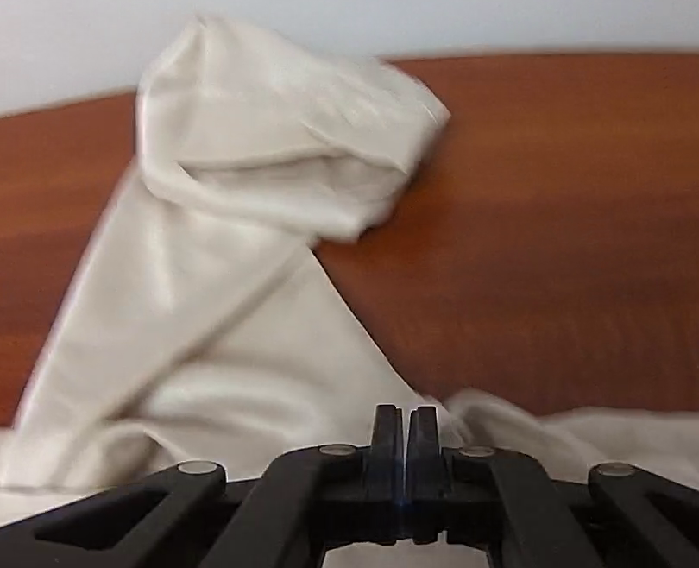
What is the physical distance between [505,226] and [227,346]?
11.8 cm

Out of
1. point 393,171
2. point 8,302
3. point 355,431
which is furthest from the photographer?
point 8,302

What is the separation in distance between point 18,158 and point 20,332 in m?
0.129

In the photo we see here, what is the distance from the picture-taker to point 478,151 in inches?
10.93

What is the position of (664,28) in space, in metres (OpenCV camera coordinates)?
(0.168, -0.138, 0.296)

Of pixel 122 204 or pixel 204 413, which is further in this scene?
pixel 122 204

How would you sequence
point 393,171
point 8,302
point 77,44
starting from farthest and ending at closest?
1. point 77,44
2. point 8,302
3. point 393,171

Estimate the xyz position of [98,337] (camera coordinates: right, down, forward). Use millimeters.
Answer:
(-102, 22, 246)

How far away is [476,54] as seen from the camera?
12.54 inches

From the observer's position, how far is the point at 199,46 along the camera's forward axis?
28.2 centimetres

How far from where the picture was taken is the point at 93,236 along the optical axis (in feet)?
0.946

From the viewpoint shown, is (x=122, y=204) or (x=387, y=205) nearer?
(x=387, y=205)

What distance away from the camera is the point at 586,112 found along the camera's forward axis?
0.924ft

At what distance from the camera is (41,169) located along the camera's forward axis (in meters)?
0.326

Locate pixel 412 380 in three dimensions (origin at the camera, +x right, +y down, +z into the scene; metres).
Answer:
(0.021, 0.033, 0.221)

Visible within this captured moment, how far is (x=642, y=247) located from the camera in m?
0.235

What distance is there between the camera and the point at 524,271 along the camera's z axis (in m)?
0.238

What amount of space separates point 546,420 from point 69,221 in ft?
0.785

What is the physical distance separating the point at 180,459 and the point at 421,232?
129 millimetres

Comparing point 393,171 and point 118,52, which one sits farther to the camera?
point 118,52

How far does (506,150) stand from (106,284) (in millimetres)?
184

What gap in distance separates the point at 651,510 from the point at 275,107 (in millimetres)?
222

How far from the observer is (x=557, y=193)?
257 mm
